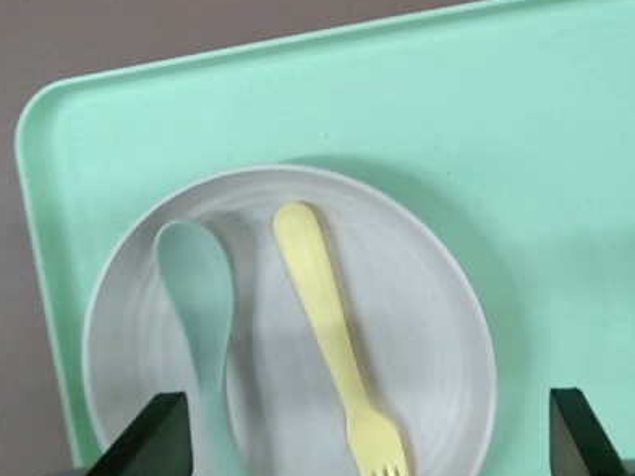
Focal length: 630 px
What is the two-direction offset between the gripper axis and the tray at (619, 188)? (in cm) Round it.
11 centimetres to the right, then 4 centimetres up.
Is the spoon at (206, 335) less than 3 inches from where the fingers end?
No.
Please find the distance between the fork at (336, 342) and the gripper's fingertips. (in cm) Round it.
14 centimetres.
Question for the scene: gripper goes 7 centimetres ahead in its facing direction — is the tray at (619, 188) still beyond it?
Yes.
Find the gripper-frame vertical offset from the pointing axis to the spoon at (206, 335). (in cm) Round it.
3 centimetres down.
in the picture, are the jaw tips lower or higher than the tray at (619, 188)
Lower.
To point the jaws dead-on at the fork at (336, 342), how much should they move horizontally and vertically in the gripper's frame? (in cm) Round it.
2 centimetres to the left, then 4 centimetres down.
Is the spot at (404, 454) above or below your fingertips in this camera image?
Below.
